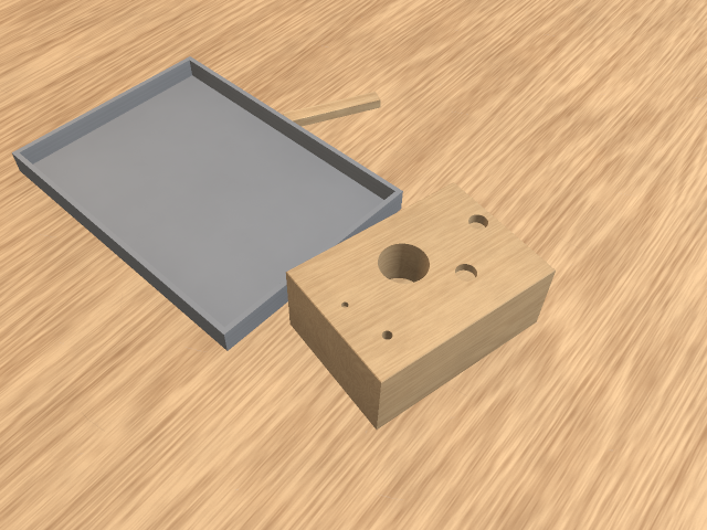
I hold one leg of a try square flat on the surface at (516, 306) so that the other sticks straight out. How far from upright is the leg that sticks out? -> approx. 90 deg
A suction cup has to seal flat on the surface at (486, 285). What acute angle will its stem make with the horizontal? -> approx. 90 deg
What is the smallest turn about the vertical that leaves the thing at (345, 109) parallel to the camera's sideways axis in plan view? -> approx. 22 deg
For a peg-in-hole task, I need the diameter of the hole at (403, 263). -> approx. 32 mm
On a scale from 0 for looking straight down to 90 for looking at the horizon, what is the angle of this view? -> approx. 39 deg
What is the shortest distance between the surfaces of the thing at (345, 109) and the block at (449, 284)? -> approx. 155 mm
